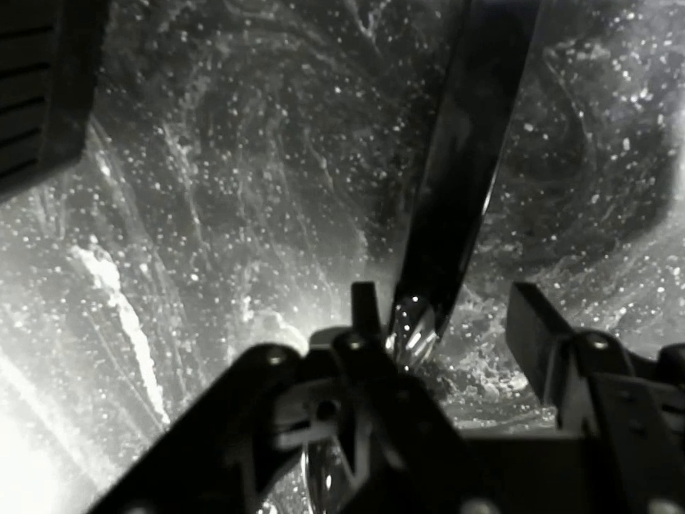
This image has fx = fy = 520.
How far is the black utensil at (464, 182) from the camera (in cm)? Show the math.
True size ≈ 2.1 cm
Edges: (424, 171), (490, 189)
Apparent size = √((490 - 424)² + (189 - 171)²) = 68 px
Depth = focal length × true size / apparent size = 520 × 2.1 / 68 = 16.1 cm
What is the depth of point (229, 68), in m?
0.160
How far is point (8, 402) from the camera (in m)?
0.250
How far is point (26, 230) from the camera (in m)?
0.198
